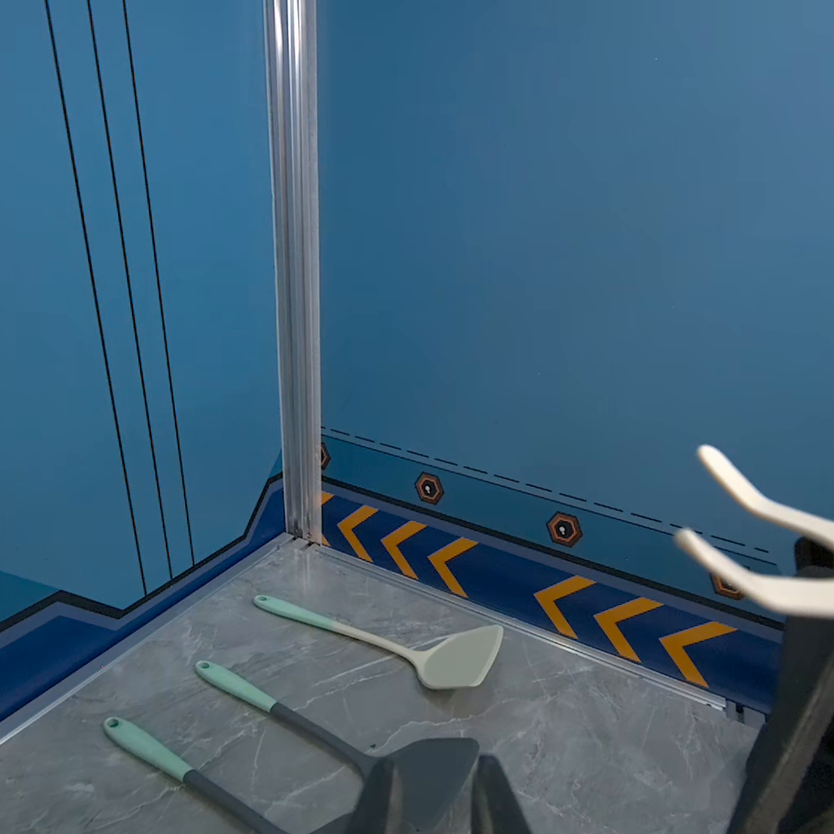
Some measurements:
Question: The teal-handled utensil at (x=431, y=763) — how far ahead of the fingertips along the approach axis? Reply in plain English.
Answer: 10.2 inches more.

